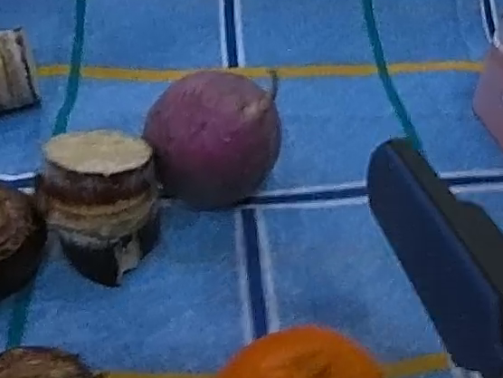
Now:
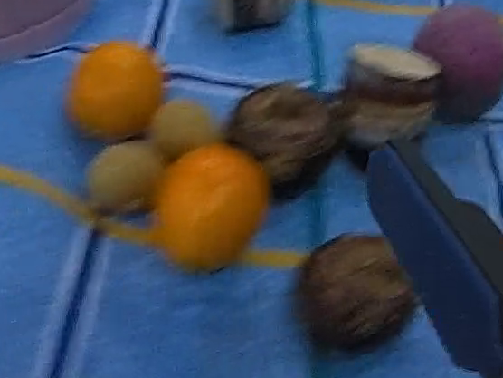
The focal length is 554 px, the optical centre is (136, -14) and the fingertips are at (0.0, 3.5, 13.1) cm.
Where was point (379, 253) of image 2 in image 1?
[43, 371]
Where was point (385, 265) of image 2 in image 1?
out of view
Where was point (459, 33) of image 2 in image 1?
[182, 111]
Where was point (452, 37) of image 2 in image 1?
[174, 116]
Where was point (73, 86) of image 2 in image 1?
out of view
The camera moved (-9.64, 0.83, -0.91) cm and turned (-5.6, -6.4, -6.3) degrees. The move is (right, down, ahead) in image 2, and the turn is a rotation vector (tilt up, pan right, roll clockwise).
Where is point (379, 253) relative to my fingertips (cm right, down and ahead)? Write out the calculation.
Match in image 1: (43, 371)
Lens distortion: too large to triangulate
Estimated depth ≈ 14.2 cm
Right of the camera ≈ 7.3 cm
Down from the camera ≈ 8.0 cm
Offset = (right, down, depth) − fingertips = (7.3, 8.0, 14.2) − (0.0, 3.5, 13.1) = (7.3, 4.5, 1.1) cm
If I closed now, would that point be between the fingertips? no
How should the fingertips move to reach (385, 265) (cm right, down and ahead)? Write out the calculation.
Match in image 1: out of view, so can't triangulate
Estimated depth ≈ 13.8 cm
Right of the camera ≈ 7.4 cm
Down from the camera ≈ 8.3 cm
Offset = (right, down, depth) − fingertips = (7.4, 8.3, 13.8) − (0.0, 3.5, 13.1) = (7.4, 4.8, 0.7) cm
If I closed now, would that point be between the fingertips? no
